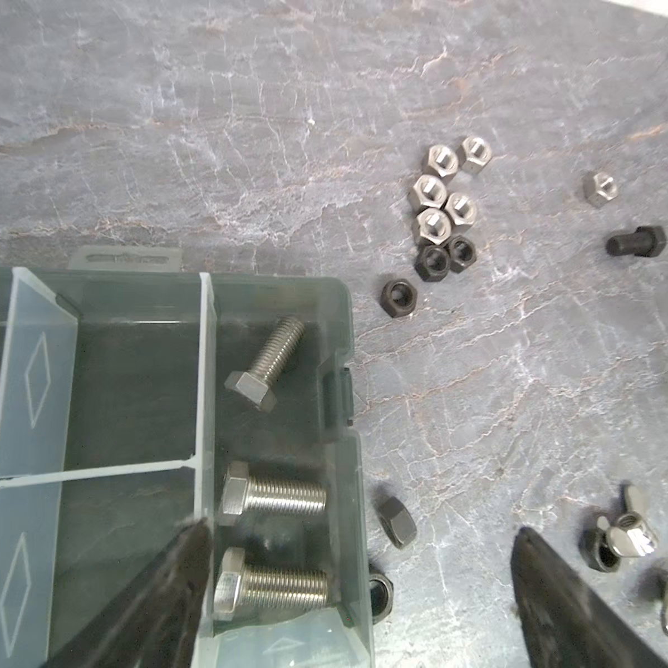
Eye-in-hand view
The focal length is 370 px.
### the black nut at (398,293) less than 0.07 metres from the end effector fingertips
No

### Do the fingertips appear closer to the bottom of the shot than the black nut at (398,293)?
Yes

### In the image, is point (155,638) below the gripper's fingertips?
Yes

